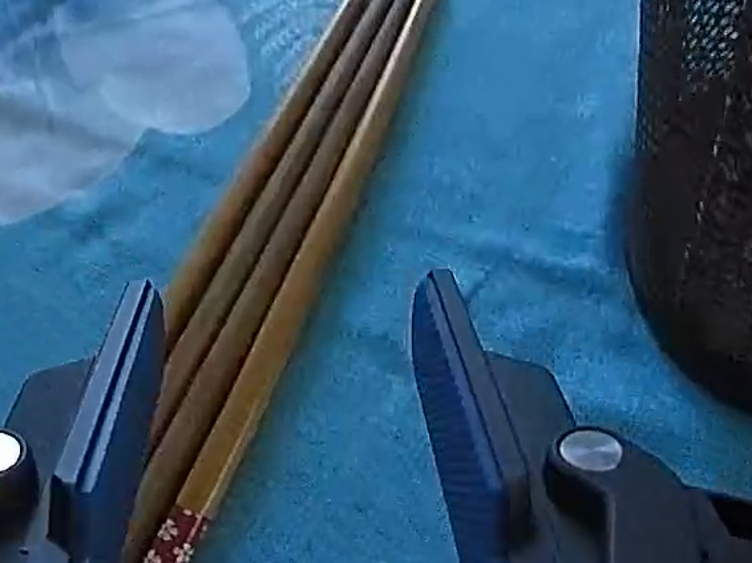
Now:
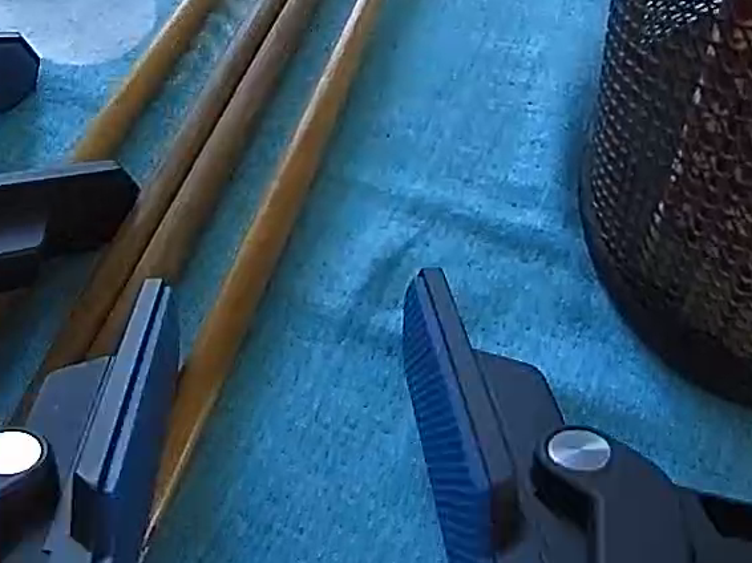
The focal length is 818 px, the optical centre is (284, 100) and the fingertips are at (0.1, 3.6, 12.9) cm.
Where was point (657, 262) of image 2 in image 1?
[686, 293]
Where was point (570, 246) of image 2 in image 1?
[617, 284]
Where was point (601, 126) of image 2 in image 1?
[638, 176]
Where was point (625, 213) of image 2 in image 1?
[659, 251]
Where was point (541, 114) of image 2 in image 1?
[595, 168]
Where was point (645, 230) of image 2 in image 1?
[676, 265]
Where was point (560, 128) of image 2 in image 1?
[610, 179]
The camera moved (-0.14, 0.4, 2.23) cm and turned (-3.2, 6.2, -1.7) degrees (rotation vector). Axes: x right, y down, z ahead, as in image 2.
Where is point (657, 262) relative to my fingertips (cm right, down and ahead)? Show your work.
In image 1: (686, 293)
Lens distortion: too large to triangulate
Estimated depth ≈ 11.1 cm
Right of the camera ≈ 5.5 cm
Down from the camera ≈ 2.4 cm
Offset = (right, down, depth) - fingertips = (5.5, 2.4, 11.1) - (0.1, 3.6, 12.9) = (5.4, -1.2, -1.8) cm
Is that point where the fingertips would close? no
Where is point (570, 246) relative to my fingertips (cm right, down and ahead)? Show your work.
In image 1: (617, 284)
Lens distortion: too large to triangulate
Estimated depth ≈ 12.9 cm
Right of the camera ≈ 4.8 cm
Down from the camera ≈ 2.4 cm
Offset = (right, down, depth) - fingertips = (4.8, 2.4, 12.9) - (0.1, 3.6, 12.9) = (4.7, -1.2, 0.0) cm
Is that point where the fingertips would close? maybe
